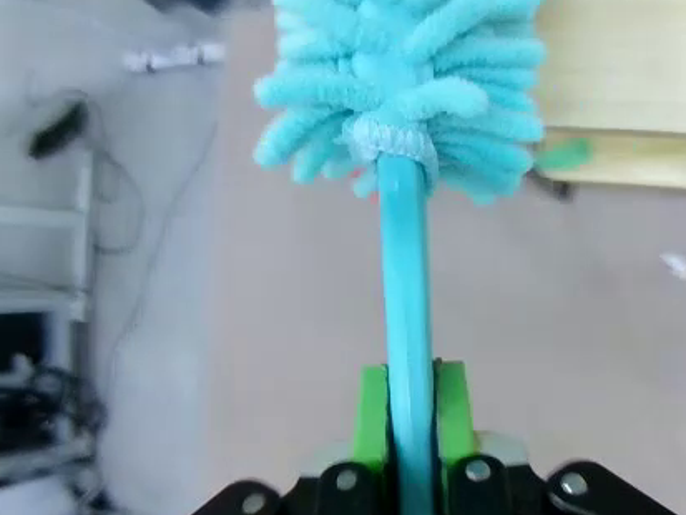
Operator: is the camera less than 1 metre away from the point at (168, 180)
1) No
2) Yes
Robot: 1)
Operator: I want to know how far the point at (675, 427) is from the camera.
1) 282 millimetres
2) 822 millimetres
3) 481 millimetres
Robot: 3)
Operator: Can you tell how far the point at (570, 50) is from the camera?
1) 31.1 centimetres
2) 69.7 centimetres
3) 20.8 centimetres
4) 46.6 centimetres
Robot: 3)
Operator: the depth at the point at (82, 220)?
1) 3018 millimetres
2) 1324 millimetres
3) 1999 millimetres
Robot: 3)
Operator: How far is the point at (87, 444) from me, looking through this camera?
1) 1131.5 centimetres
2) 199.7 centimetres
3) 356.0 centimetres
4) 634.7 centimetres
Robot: 2)
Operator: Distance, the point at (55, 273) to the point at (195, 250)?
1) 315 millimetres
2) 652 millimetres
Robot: 2)
